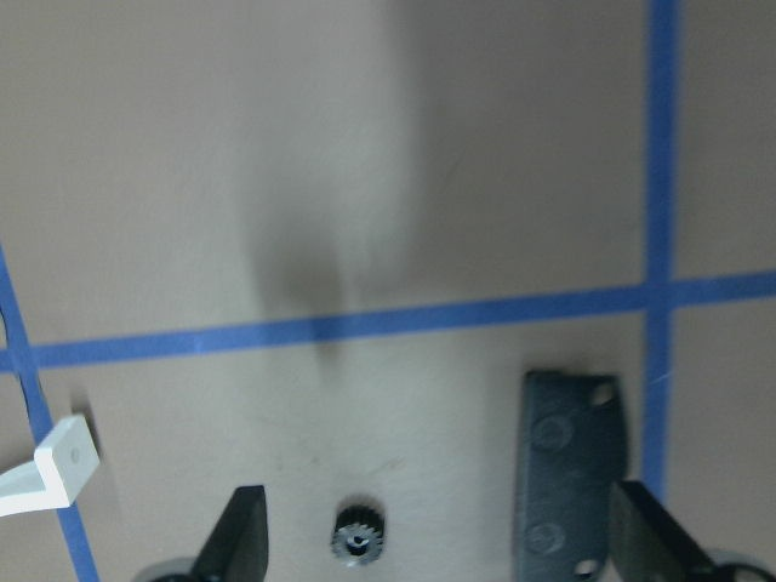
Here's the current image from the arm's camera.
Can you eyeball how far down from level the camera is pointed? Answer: 75°.
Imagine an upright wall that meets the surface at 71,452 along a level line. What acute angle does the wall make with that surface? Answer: 1°.
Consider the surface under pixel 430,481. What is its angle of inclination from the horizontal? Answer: 0°.
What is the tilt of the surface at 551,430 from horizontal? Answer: 3°.
